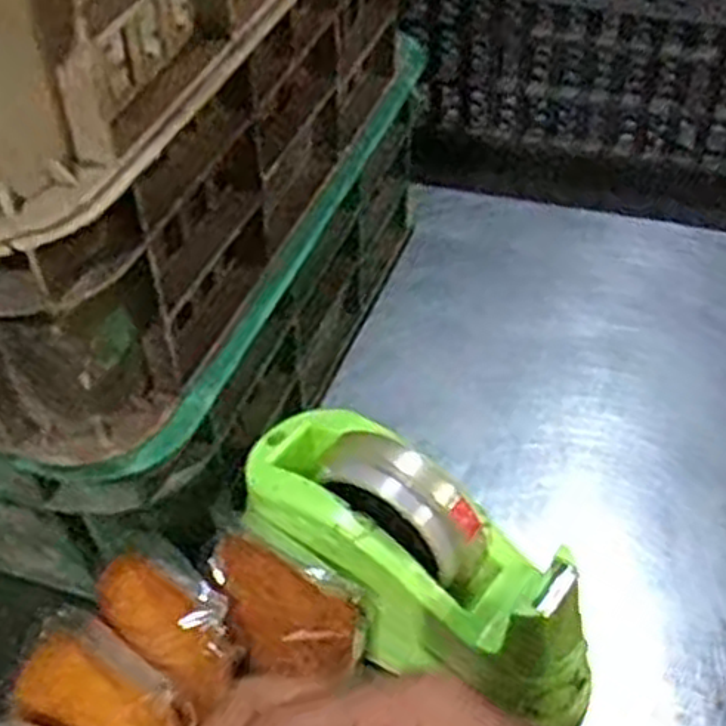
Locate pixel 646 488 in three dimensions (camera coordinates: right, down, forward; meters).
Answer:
(0.183, 0.081, 0.610)

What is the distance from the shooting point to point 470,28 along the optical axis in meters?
0.792

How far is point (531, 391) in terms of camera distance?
67.2 centimetres

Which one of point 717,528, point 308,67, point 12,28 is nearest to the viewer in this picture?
point 12,28

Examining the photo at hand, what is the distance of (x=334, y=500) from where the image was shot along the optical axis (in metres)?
0.478

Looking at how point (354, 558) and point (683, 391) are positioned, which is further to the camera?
point (683, 391)

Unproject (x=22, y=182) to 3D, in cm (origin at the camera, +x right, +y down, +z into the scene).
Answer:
(-11.7, -6.2, 37.0)

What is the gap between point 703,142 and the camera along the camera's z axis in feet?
2.622

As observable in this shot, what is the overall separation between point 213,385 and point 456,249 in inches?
13.40

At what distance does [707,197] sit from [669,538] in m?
0.373

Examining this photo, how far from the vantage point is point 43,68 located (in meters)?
0.356

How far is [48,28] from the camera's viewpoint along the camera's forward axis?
0.347m

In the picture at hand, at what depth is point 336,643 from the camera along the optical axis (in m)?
0.475

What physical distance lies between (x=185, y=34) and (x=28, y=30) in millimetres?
105

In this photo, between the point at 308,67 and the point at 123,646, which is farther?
the point at 308,67

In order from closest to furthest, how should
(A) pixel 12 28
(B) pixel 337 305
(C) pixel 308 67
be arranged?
(A) pixel 12 28, (C) pixel 308 67, (B) pixel 337 305

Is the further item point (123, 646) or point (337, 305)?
point (337, 305)

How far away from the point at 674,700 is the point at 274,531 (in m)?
0.237

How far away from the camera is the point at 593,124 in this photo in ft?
2.694

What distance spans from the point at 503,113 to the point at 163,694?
22.39 inches

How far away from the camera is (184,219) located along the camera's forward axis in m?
0.476

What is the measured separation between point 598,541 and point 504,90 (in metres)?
0.411

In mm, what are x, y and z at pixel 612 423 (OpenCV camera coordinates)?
(170, 41, 648)
